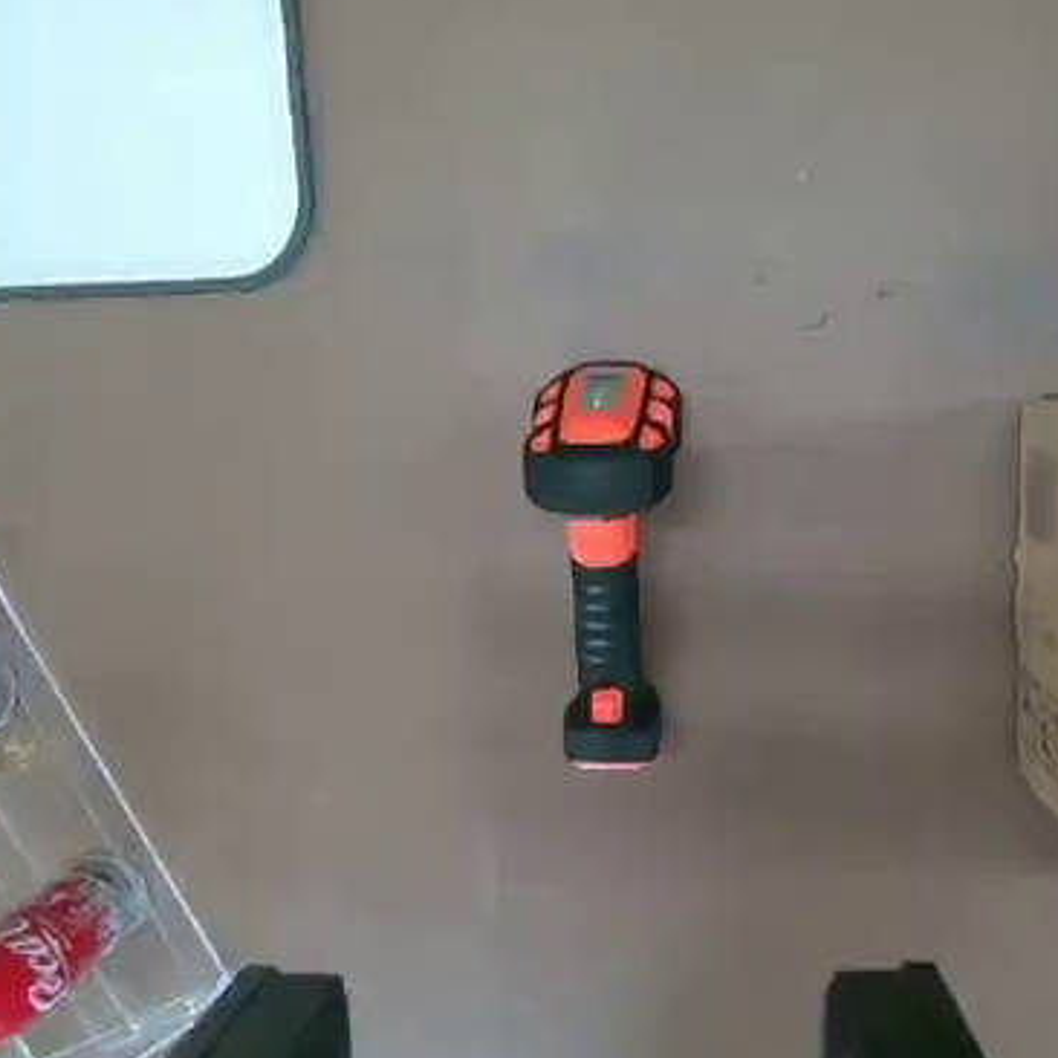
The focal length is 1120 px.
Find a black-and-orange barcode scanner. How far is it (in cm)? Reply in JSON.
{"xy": [602, 449], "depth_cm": 49.7}
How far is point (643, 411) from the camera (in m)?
0.522
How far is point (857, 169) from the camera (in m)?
0.548
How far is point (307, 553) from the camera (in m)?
0.610
